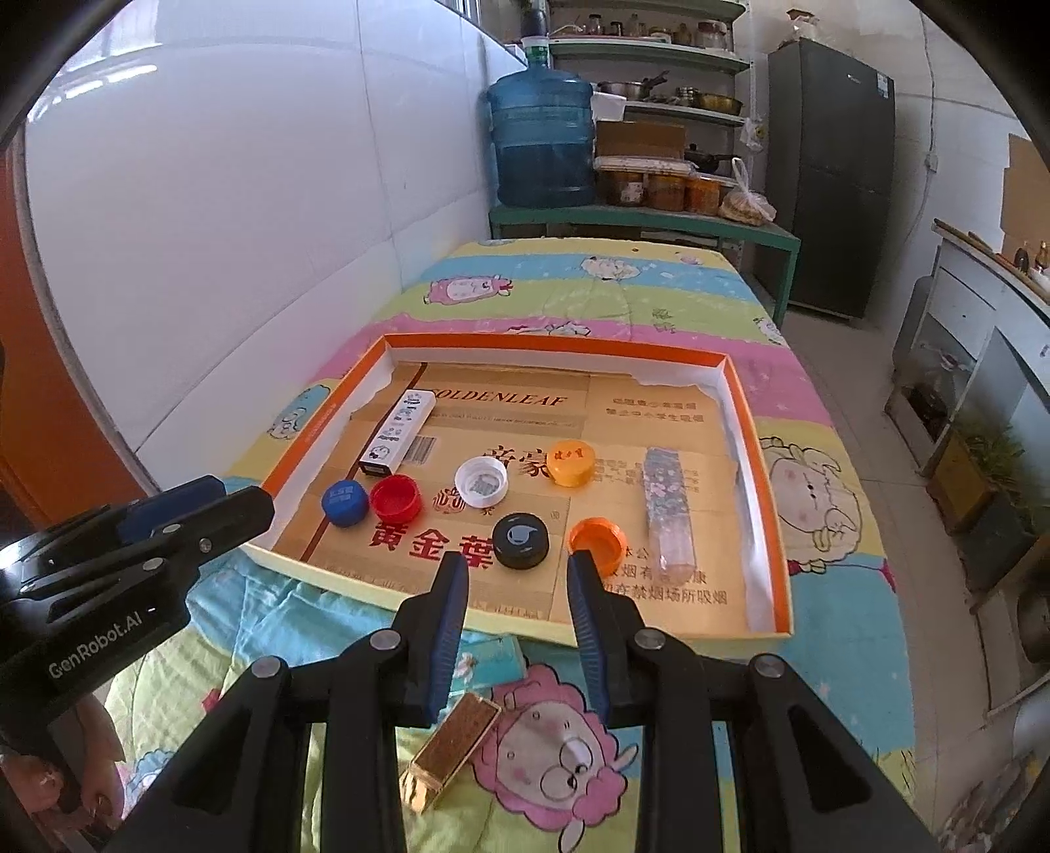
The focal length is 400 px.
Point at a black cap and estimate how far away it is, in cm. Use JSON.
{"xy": [520, 540], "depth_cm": 20.7}
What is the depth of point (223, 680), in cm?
15.9
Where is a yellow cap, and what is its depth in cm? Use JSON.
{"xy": [571, 463], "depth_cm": 24.0}
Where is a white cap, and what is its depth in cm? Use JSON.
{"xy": [481, 483], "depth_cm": 24.3}
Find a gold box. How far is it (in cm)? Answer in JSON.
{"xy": [453, 752], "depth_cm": 13.1}
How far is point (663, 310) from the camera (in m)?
0.423
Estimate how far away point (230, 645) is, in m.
0.176
